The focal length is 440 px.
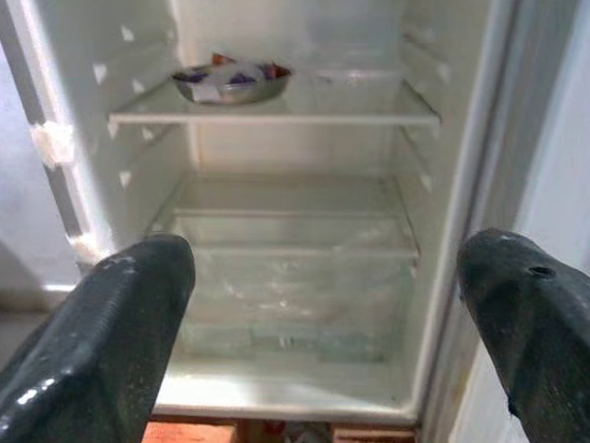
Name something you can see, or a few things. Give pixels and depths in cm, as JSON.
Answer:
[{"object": "metal bowl", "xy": [233, 80], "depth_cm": 51.7}]

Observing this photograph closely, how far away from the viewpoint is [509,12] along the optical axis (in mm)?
316

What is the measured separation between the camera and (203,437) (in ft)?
2.047

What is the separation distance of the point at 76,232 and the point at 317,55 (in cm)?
43.1

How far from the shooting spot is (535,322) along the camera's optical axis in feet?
0.235

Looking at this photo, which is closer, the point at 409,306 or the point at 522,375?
the point at 522,375

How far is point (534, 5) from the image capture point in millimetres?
306

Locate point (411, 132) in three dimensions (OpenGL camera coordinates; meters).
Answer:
(0.154, 0.117, -0.579)

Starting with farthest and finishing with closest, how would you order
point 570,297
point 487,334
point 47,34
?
1. point 47,34
2. point 487,334
3. point 570,297

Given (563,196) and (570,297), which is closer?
(570,297)

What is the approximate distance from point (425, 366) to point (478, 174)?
0.866 ft

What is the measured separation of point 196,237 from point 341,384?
317 mm

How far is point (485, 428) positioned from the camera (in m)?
0.433

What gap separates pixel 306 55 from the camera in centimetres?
68.1

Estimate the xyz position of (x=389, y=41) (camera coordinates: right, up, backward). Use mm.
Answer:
(143, 273, -664)

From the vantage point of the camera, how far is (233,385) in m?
0.648

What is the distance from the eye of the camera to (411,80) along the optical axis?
58.0cm

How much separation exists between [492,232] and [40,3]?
17.71 inches
